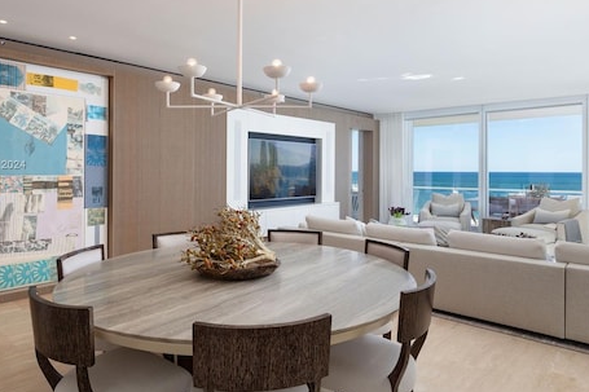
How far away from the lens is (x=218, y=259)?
2072 millimetres

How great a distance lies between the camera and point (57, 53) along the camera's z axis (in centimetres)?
406

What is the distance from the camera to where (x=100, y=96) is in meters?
4.41

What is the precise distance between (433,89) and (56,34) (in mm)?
5189

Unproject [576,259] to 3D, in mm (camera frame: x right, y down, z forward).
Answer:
(2154, 474, 3291)

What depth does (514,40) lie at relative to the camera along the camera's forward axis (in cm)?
392

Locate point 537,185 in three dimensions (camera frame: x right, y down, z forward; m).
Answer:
(4.40, -0.21, 7.65)

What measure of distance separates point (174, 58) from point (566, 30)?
388 centimetres

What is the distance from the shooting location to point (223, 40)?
152 inches

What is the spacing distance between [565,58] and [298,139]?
389 centimetres

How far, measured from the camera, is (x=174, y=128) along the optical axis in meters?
5.02

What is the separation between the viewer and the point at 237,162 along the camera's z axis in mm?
5932

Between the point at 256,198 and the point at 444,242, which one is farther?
the point at 256,198

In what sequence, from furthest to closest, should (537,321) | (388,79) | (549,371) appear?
(388,79)
(537,321)
(549,371)

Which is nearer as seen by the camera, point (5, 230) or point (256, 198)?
point (5, 230)

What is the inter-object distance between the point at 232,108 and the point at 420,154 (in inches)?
281

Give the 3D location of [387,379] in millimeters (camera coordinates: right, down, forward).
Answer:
(391, 775, 1823)

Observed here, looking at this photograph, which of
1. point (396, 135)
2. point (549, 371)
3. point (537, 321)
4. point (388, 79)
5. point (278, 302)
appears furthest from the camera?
point (396, 135)

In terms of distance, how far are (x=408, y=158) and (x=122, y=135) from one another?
6.40 m

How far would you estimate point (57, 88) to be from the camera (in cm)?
407

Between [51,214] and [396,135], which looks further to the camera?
[396,135]

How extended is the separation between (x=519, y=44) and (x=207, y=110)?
3.72 metres

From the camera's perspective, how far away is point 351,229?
4232 mm
